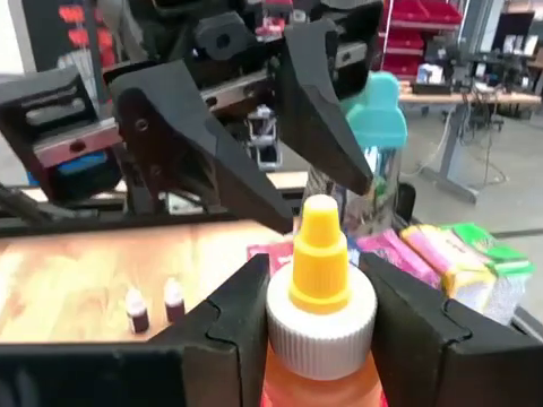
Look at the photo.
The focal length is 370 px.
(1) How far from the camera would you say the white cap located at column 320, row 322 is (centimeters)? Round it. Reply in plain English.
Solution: The distance between the lens and the white cap located at column 320, row 322 is 8 cm.
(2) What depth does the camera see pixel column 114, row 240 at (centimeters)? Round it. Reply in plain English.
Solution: The range from the camera to pixel column 114, row 240 is 51 cm.
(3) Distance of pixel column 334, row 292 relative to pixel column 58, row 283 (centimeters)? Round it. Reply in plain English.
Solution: A string stretched from pixel column 58, row 283 to pixel column 334, row 292 would measure 44 cm.
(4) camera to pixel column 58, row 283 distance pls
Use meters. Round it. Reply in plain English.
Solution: Pixel column 58, row 283 is at a depth of 0.42 m.
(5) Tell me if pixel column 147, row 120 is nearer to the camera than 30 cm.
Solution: Yes
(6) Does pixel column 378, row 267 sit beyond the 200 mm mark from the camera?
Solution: No
